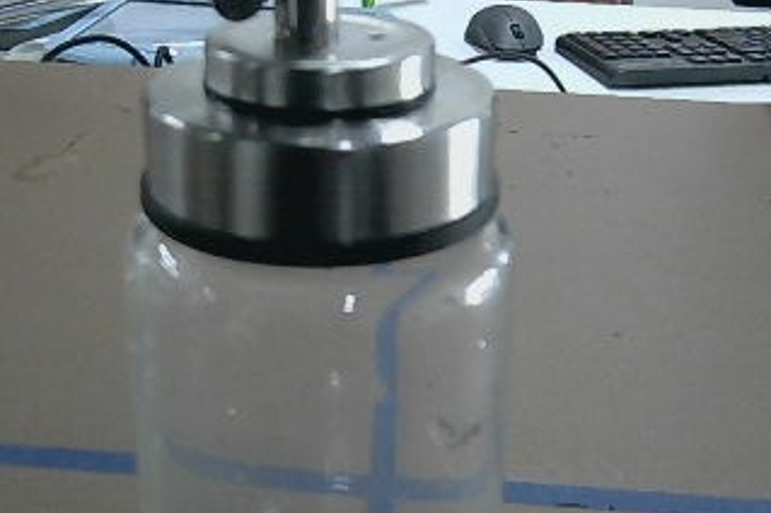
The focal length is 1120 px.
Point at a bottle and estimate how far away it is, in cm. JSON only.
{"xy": [322, 255], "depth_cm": 14.4}
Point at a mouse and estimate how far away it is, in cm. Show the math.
Location: (499, 30)
Edges: (467, 27), (540, 27)
Size in pixels = 540 - 467 = 73 px
Physical size ≈ 7.5 cm
Distance from the camera = focal length * physical size / size in pixels = 1120 * 7.5 / 73 = 115.1 cm
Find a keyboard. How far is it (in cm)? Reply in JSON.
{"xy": [682, 56], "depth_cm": 108.9}
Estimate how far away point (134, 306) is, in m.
0.161
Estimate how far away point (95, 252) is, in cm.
47.6
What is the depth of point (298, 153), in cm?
14.0
